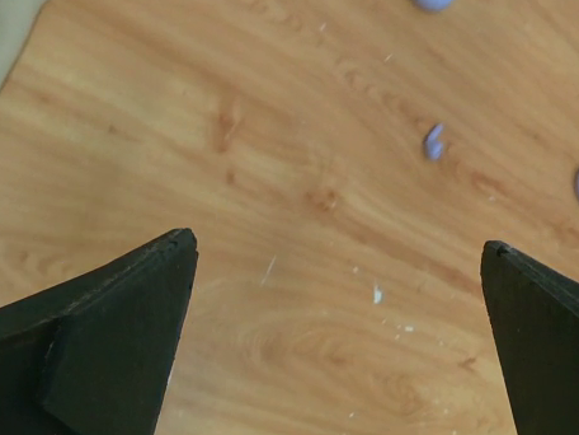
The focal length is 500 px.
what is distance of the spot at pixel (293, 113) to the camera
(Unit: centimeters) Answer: Somewhere near 35.2 centimeters.
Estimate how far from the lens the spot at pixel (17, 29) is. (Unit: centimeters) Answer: It's about 26.5 centimeters away.
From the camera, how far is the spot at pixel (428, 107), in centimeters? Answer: 41.6 centimeters or so.
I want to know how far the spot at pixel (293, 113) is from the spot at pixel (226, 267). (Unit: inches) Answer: I get 4.6 inches.
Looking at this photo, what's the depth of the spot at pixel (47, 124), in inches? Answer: Maybe 11.0 inches.
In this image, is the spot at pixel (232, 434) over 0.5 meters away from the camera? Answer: nope
